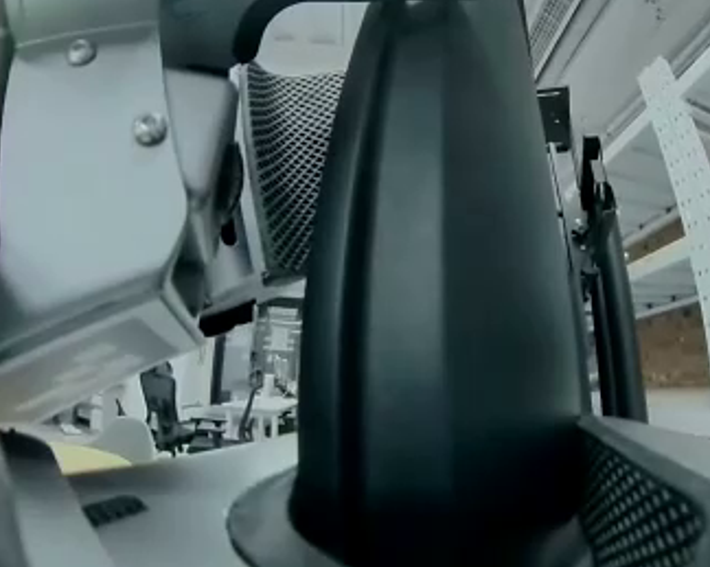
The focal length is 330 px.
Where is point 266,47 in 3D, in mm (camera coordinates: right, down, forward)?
(-604, -1303, 1737)

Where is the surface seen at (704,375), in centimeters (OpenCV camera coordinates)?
(139.4, 44.7, 84.2)

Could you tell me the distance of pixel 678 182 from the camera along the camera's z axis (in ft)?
1.63

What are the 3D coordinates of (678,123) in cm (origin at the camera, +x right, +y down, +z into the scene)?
(74.8, -40.3, 48.3)

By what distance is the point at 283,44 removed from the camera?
173.8 centimetres

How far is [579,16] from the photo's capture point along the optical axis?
930 millimetres

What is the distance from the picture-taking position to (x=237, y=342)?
22.382 ft

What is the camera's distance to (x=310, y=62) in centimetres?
169.7

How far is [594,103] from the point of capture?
1.29 m

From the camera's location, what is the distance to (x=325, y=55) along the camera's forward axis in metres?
1.71

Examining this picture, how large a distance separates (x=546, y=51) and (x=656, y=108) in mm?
851

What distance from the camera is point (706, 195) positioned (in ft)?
1.38

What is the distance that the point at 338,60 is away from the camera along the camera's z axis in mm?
1696
